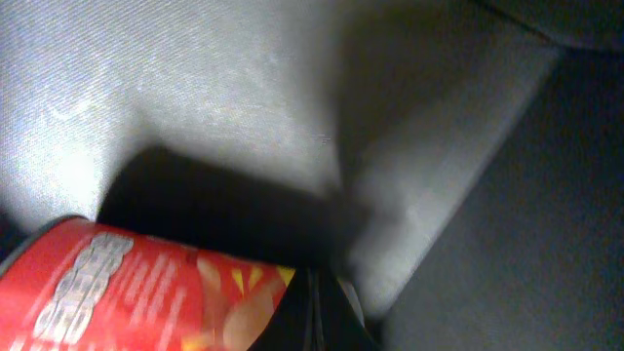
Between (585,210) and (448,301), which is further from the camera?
(448,301)

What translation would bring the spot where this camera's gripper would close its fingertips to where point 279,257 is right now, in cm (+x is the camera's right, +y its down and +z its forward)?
(-1.3, 0.3, 4.6)

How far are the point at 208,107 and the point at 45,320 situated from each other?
75mm

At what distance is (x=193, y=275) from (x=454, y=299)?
0.097m

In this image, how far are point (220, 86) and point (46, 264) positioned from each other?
2.86 inches

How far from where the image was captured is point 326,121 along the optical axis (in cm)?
11.6

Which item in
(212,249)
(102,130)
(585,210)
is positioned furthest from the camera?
(212,249)

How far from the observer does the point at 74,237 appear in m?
0.095

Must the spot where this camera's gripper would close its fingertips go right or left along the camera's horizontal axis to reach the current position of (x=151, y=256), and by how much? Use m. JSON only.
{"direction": "left", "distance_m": 0.049}

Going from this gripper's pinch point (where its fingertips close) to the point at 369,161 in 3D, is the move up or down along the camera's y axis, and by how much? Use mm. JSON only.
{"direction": "up", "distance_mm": 40}

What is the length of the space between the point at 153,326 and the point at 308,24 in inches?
3.95

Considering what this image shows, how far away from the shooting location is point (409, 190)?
13.1 centimetres

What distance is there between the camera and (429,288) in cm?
13.7

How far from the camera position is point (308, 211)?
13.2cm

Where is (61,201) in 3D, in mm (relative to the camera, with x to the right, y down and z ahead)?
(-96, 11, 122)

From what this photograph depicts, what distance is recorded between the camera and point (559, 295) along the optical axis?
3.46 inches

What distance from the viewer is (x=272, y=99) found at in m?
0.112

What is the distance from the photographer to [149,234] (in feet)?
0.430

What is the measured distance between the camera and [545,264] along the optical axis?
9.4 cm

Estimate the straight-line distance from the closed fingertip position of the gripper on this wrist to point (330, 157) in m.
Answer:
0.050

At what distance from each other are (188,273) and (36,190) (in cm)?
7.4

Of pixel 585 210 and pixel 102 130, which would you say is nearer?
pixel 585 210

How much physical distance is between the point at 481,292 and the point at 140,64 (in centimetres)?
14.0

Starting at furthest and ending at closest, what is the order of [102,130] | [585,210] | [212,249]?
[212,249] → [102,130] → [585,210]

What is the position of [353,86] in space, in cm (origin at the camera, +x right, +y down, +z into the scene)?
(1.6, -3.1, 11.2)

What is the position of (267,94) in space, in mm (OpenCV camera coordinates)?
(-14, -28, 111)
